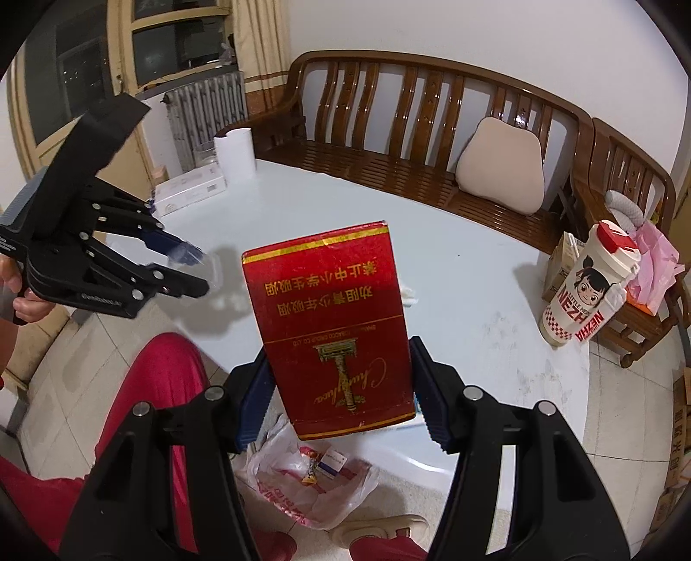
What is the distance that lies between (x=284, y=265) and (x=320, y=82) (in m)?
1.675

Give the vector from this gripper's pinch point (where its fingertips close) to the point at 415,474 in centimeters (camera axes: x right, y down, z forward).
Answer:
(7.3, 17.2, 8.7)

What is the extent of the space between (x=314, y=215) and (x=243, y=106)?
3.870 feet

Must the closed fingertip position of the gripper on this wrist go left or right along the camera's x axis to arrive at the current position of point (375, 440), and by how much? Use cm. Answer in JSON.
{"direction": "right", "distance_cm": 3.0}

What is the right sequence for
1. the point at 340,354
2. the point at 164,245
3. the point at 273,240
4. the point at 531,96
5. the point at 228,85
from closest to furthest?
the point at 340,354, the point at 164,245, the point at 273,240, the point at 531,96, the point at 228,85

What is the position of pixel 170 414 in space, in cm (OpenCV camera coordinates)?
(-5.9, 4.6, 6.6)

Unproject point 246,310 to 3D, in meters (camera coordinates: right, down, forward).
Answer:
(-0.141, 0.047, 0.358)

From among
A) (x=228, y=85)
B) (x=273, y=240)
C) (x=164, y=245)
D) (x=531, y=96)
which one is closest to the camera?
(x=164, y=245)

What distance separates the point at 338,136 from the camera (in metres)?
1.377

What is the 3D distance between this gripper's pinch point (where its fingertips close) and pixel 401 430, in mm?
187

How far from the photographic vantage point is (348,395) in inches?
3.95

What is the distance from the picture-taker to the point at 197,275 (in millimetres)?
195

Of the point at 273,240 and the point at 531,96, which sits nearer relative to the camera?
the point at 273,240

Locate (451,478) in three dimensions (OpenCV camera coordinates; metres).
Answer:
(0.113, 0.216, 0.207)

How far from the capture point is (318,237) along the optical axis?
0.299 ft

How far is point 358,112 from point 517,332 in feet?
4.537

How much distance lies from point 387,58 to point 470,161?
702mm

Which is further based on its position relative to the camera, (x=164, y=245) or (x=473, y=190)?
(x=473, y=190)

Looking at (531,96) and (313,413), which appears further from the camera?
(531,96)

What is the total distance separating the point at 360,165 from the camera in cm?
124.7

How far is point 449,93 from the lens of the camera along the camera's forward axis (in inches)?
39.74

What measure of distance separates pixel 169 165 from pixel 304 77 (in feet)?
3.072

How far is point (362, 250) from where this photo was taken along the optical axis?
0.301ft

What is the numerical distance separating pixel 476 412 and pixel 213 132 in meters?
1.507

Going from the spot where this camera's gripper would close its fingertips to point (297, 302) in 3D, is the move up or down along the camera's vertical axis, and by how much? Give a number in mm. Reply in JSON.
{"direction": "up", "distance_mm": 27}

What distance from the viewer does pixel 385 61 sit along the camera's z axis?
1.030 metres

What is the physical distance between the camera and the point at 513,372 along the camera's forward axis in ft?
0.940
